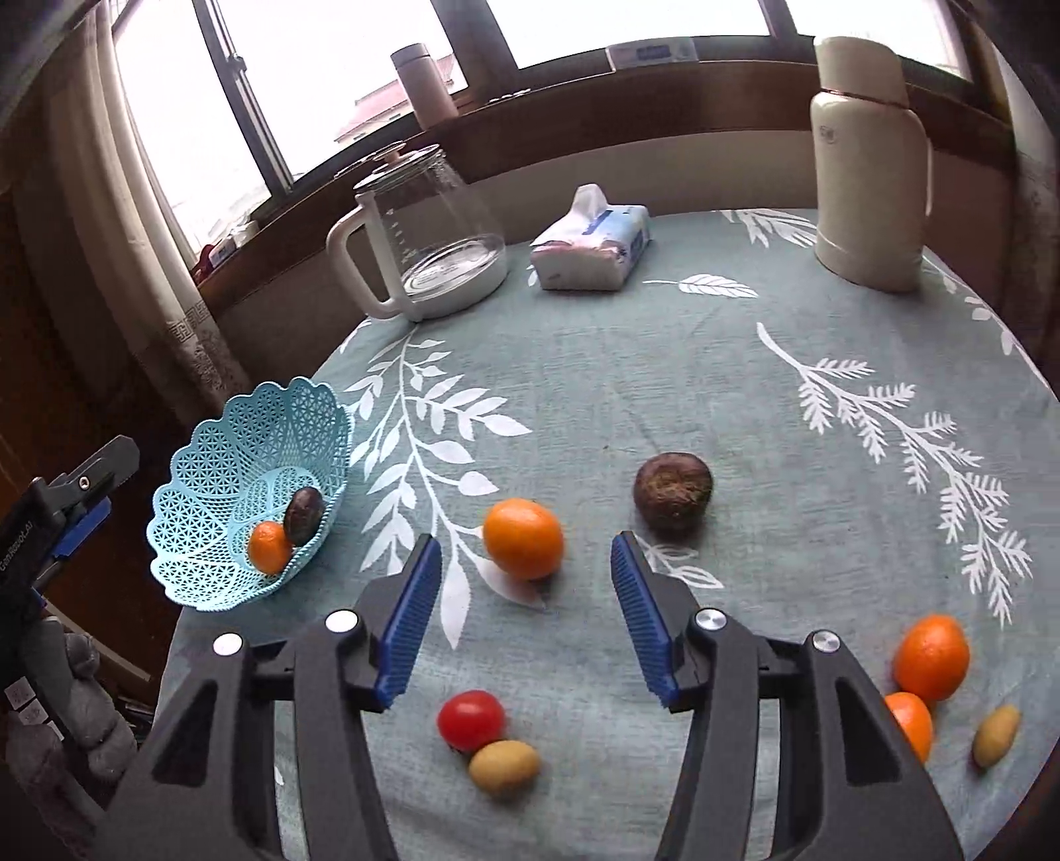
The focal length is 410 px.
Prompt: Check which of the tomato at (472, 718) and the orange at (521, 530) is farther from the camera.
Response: Of the tomato at (472, 718) and the orange at (521, 530), the more distant from the viewpoint is the orange.

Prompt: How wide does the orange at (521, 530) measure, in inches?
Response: Measured across, the orange at (521, 530) comes to 1.5 in.

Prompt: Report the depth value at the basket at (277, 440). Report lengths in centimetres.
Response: Relative to the camera, the basket at (277, 440) sits at a depth of 33.4 cm.

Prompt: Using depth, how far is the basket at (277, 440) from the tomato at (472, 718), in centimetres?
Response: The actual distance between the basket at (277, 440) and the tomato at (472, 718) is close to 31.1 cm.

